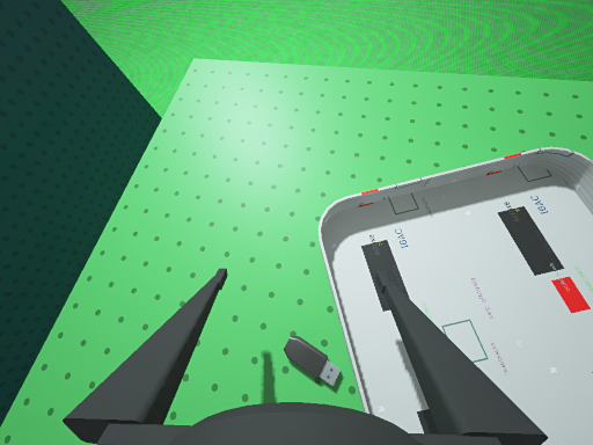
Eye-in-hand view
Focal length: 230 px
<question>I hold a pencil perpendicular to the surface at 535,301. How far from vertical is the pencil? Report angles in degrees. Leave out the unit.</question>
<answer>0</answer>
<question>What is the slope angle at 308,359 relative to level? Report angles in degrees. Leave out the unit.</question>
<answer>0</answer>
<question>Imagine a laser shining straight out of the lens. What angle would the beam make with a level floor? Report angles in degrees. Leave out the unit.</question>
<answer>69</answer>
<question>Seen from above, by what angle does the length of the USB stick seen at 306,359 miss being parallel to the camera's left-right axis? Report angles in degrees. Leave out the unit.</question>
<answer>31</answer>
